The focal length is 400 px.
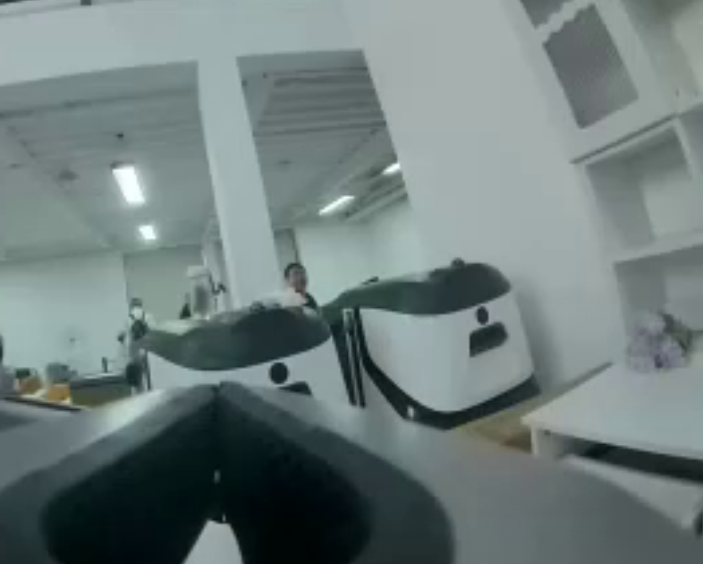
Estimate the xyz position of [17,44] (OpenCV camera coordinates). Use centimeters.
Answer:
(-162.4, -116.2, 132.0)

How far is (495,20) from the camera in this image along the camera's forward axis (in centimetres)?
133.7

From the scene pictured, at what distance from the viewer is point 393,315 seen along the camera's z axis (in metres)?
1.337

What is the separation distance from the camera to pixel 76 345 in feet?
15.021

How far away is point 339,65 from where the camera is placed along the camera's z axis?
2.256 m

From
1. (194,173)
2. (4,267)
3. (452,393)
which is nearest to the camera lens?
(452,393)

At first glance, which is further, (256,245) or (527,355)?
(256,245)

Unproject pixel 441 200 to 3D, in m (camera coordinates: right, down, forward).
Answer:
(0.429, -0.370, 1.933)

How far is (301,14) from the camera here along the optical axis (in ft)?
6.583

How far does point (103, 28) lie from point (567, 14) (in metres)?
2.020

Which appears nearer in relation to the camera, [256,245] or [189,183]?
[256,245]

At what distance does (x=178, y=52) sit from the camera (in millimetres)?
1696

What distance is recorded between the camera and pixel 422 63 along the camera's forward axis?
1763mm

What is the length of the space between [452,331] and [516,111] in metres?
0.811

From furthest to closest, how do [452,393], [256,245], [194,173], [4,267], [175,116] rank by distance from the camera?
[4,267] → [194,173] → [175,116] → [256,245] → [452,393]

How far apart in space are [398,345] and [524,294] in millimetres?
607

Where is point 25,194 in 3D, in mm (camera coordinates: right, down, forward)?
(-3134, -746, 3026)

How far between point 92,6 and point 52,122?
3.465 ft

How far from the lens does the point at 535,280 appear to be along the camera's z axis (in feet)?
5.099

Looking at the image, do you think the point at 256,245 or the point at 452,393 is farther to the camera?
the point at 256,245

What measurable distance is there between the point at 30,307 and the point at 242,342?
508.4 cm

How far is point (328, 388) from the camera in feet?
3.784

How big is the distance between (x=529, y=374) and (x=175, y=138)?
2907 mm
